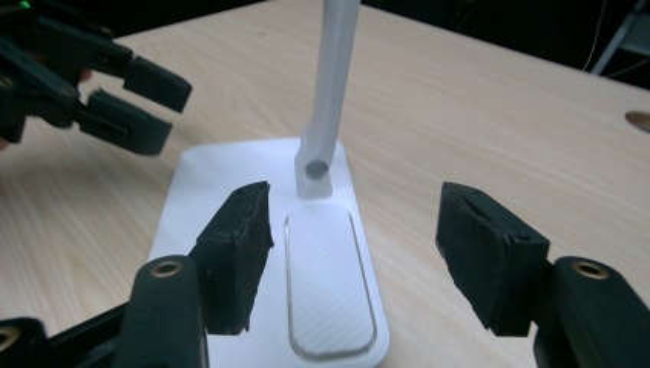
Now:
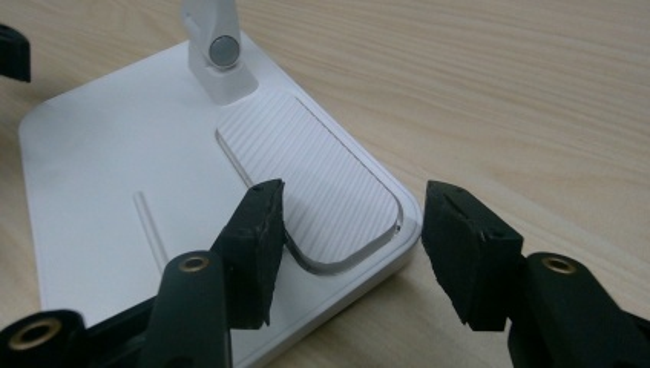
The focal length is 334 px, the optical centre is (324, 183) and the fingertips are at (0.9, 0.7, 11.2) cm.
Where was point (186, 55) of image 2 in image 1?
[295, 152]
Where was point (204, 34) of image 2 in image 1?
[309, 153]
